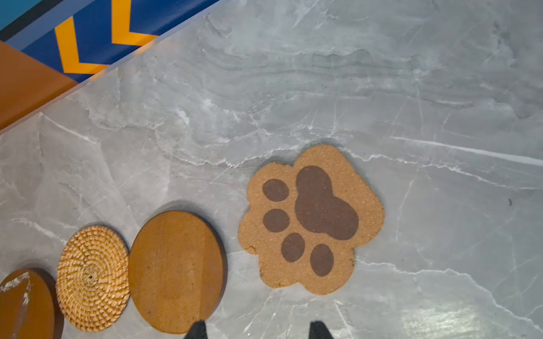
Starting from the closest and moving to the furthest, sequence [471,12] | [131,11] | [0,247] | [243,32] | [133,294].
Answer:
[471,12] < [133,294] < [243,32] < [131,11] < [0,247]

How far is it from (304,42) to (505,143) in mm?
187

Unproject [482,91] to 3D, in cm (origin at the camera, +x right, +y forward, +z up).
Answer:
(16.7, 21.9, 5.7)

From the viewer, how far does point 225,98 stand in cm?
28.4

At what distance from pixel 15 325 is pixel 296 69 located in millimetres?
422

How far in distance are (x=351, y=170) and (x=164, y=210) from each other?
0.196m

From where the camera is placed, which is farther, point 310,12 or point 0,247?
point 0,247

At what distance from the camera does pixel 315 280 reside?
0.726 ft

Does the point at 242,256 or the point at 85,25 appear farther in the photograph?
the point at 85,25

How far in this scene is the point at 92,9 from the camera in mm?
297

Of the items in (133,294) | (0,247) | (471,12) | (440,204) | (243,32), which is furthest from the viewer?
(0,247)

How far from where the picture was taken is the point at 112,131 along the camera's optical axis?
0.320 meters

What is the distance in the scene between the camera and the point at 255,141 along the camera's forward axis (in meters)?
0.266

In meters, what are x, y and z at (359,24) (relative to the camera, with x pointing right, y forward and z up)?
(0.081, 0.258, 0.125)

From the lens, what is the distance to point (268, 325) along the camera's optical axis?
231mm

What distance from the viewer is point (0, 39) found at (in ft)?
0.961

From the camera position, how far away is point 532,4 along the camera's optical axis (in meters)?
0.221

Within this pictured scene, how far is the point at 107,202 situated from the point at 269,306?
21.8 centimetres

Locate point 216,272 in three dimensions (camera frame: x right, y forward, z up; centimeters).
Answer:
(-5.2, 24.2, -9.1)

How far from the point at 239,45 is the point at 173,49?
0.279 ft

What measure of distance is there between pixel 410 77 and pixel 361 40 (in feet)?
0.180

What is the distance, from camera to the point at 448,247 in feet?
0.675

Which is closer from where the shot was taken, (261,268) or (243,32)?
(261,268)
